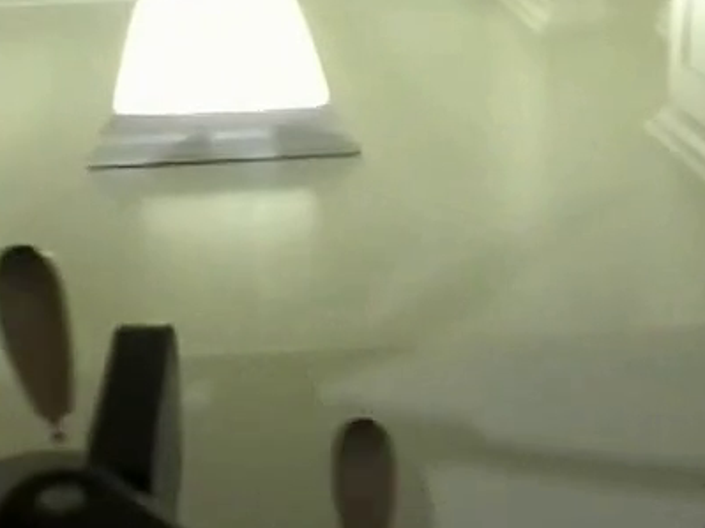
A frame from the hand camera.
From the surface at [576, 525], how far is the surface at [628, 302]? Give it in m. A rough figure will do. Just the number.
=> 0.6
How much depth separates the surface at [126, 189] from the surface at [661, 4]? Give it in m. A rough figure will do. Just the number.
=> 1.2
In this image, which is closer: the surface at [576, 525] or the surface at [628, 302]?
=> surface at [576, 525]
Checking: how far is the surface at [126, 189] from the surface at [75, 274]? Give it in m. A rough figure will do. Just the number.
=> 0.4
dist the surface at [695, 527] to the surface at [661, 4]? Give it in m. A rough figure will do. Just the number.
=> 2.5
In terms of distance from the camera, does the surface at [695, 527] exceed the surface at [75, 274]? Write 1 for yes and 0 for no.
=> 0
